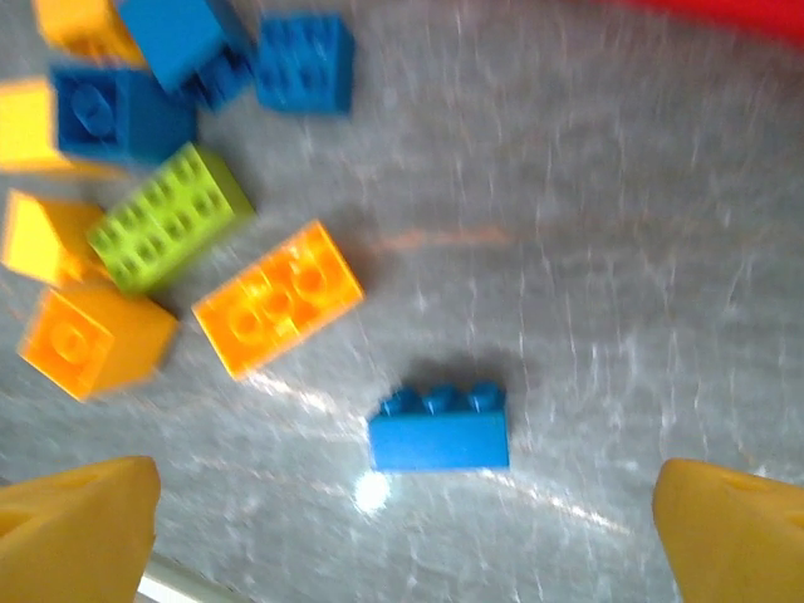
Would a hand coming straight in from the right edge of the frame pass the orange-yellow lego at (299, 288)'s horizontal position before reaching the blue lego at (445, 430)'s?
no
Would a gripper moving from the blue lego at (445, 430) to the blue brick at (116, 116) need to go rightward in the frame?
no
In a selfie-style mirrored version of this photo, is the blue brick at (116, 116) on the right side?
yes
